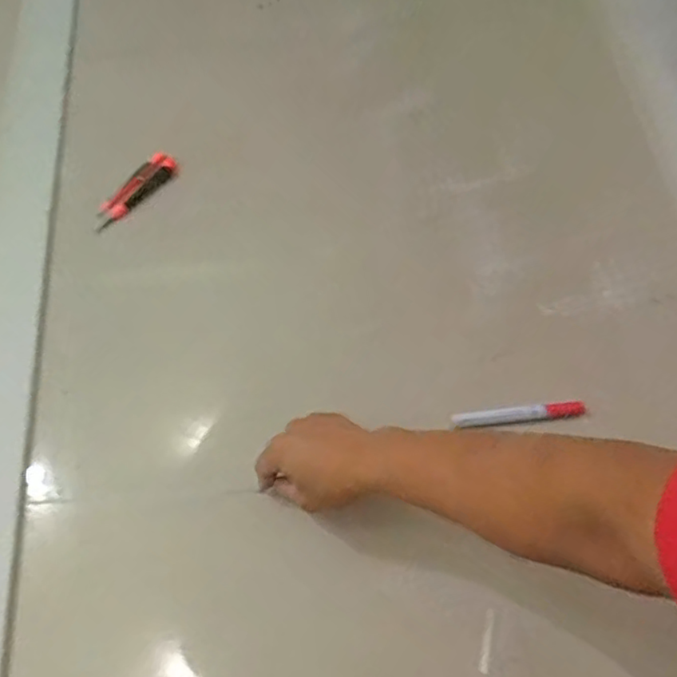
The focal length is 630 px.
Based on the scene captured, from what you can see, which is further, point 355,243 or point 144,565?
point 355,243

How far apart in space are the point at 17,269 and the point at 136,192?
18.9 centimetres

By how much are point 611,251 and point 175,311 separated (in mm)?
534

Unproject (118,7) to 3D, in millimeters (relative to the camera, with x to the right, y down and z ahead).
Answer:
(-359, -541, 1027)

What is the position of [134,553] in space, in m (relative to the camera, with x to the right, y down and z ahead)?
(-0.221, 0.233, 0.682)

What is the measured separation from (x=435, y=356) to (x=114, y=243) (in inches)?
17.60

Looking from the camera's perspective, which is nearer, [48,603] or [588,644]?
[588,644]

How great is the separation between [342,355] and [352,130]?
1.455 ft

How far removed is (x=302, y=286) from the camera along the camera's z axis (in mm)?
791

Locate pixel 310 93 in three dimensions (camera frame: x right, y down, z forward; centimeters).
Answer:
(-4.6, -39.5, 101.4)

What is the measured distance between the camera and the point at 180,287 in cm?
80.8

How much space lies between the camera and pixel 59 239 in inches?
33.17

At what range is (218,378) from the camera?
753mm

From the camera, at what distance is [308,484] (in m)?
0.55

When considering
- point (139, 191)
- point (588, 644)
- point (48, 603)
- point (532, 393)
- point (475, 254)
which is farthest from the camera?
point (139, 191)

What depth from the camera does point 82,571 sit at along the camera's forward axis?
2.164 ft

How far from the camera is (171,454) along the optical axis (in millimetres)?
723

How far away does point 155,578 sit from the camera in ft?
2.23

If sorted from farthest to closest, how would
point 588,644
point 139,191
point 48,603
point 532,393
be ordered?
point 139,191 → point 532,393 → point 48,603 → point 588,644

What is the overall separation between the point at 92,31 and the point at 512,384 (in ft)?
2.94

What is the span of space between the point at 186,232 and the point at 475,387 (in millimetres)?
447

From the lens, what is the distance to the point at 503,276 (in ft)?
2.57

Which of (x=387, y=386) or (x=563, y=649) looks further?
(x=387, y=386)
